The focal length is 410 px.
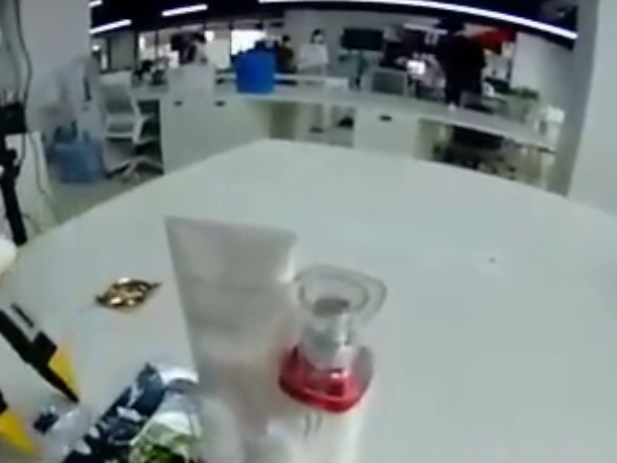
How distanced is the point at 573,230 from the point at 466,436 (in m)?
0.65

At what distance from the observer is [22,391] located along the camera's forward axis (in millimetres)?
293

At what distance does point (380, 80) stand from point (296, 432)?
4527 mm

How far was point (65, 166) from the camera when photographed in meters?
3.21

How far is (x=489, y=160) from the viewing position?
309.0 cm

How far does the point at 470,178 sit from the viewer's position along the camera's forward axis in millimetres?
1005

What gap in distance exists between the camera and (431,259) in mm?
555

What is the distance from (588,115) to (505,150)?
1000mm

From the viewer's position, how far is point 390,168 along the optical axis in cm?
101.7

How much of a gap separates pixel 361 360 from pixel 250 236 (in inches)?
2.89

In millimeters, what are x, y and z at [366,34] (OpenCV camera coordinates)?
(742, -2636, 4919)

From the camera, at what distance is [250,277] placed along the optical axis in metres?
0.17

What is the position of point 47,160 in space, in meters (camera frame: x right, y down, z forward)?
(-2.386, -0.777, 3.225)

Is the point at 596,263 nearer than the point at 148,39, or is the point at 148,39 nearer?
the point at 596,263

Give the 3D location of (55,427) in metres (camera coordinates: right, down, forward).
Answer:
(-0.212, 0.150, 0.262)

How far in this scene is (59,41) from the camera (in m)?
3.60

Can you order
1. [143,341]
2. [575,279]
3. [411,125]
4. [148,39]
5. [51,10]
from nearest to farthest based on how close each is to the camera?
[143,341], [575,279], [411,125], [51,10], [148,39]

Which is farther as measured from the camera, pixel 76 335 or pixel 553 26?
pixel 553 26

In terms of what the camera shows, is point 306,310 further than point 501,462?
No

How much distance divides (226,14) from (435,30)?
2.98 meters

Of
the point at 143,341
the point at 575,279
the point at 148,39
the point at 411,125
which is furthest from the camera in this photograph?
the point at 148,39

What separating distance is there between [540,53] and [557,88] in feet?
1.72

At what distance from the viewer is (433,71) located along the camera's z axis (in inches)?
170.22
